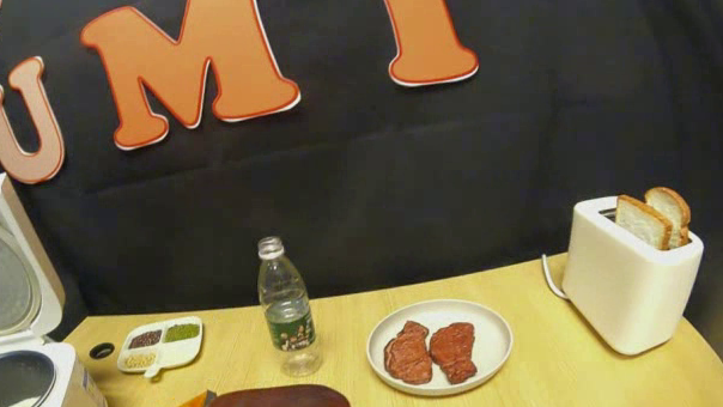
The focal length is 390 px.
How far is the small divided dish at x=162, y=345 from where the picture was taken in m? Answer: Approx. 0.568 metres
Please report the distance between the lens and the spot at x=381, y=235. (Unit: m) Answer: Approx. 0.712 metres
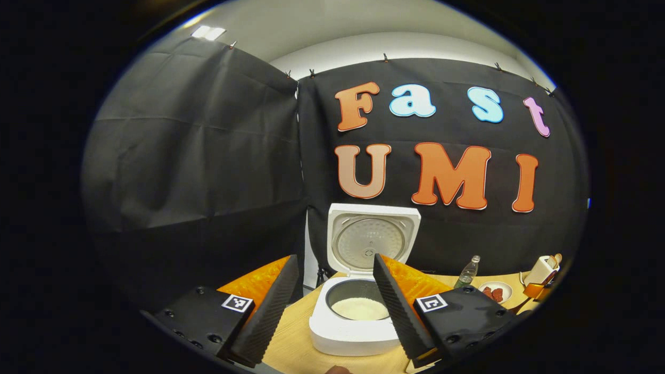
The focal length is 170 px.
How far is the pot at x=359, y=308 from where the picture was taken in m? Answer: Approx. 0.409 metres
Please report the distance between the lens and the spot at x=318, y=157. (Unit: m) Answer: Approx. 1.110 metres
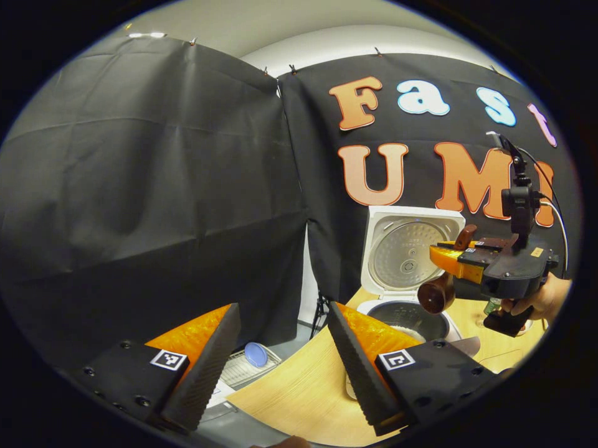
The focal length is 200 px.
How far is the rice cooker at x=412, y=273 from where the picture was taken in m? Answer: Approx. 0.439 metres
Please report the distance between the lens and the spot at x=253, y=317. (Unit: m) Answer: Approx. 0.893 metres
